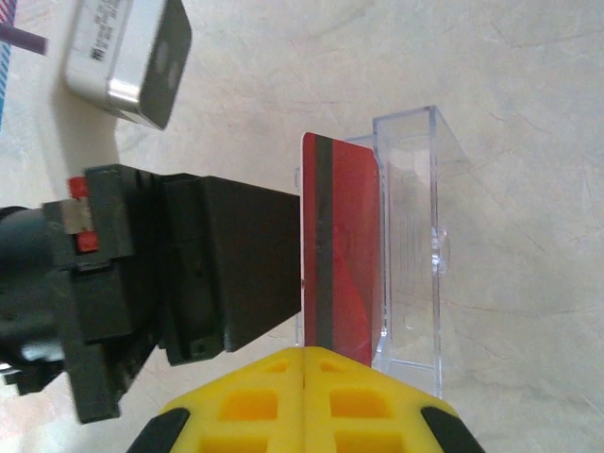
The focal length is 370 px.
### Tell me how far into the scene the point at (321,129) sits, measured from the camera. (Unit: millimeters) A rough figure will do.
260

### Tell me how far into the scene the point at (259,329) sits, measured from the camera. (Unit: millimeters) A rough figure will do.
123

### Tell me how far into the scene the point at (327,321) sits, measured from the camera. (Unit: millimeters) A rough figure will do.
108

